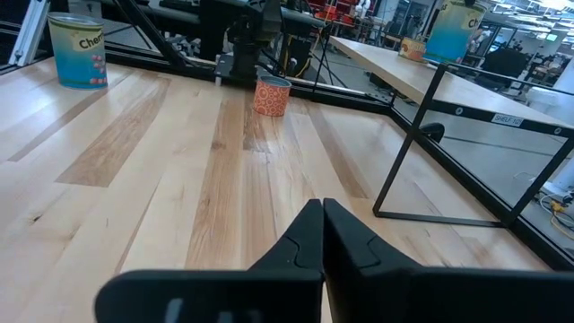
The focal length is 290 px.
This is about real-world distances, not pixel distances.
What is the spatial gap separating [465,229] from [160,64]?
2.045 feet

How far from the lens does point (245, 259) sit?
0.815 ft

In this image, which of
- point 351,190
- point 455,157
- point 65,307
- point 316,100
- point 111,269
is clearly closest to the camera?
point 65,307

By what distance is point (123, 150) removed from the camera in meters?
0.343

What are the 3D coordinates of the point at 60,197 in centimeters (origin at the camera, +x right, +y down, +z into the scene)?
(-20.8, 3.1, 25.9)

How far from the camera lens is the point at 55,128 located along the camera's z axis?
1.145 feet

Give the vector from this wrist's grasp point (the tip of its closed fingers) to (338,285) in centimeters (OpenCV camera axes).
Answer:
(0.1, 1.3, -3.4)

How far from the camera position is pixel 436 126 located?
0.615 meters

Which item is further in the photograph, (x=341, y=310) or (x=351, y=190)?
(x=351, y=190)

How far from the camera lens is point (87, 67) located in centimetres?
44.4

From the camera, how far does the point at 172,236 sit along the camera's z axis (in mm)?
252

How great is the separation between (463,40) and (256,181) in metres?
0.389

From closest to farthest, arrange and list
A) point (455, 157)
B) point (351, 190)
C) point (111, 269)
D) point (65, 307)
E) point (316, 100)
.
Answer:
1. point (65, 307)
2. point (111, 269)
3. point (351, 190)
4. point (455, 157)
5. point (316, 100)

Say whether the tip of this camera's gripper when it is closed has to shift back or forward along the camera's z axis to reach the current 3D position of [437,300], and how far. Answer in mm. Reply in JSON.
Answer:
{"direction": "back", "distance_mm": 73}

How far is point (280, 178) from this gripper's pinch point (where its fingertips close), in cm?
26.1

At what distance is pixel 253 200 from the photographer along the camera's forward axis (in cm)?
31.9

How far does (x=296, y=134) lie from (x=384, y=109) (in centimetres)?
32.3

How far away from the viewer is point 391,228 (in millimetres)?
333

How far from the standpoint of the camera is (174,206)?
11.11 inches

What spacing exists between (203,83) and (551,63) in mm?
4793

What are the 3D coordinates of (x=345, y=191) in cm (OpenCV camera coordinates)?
(6.9, 3.6, 37.7)

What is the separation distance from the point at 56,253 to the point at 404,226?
0.330m

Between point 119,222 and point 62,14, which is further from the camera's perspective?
point 62,14

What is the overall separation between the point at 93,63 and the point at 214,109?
7.58 inches

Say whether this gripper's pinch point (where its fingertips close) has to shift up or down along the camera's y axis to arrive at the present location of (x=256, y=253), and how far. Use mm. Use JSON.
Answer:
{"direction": "down", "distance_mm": 61}

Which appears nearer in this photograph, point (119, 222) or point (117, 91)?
point (119, 222)

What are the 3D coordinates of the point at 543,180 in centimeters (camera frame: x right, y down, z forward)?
(30.7, 2.1, 35.3)
